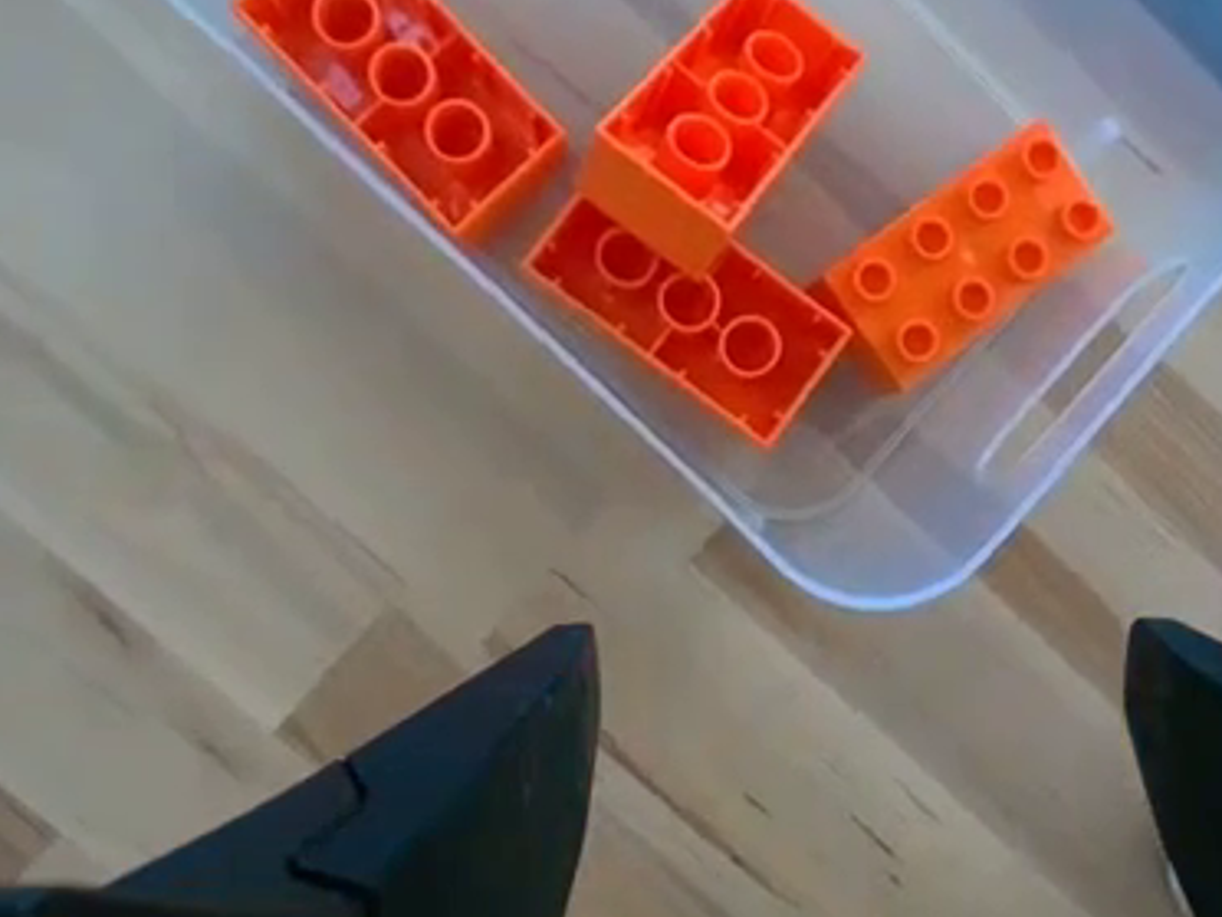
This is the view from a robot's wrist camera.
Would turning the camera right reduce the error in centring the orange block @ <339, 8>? No.
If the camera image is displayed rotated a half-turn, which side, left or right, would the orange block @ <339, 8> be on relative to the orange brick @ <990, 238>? Right.
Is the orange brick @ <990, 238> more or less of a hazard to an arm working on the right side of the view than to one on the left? More.
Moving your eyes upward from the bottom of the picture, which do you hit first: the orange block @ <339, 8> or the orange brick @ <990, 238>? The orange brick.
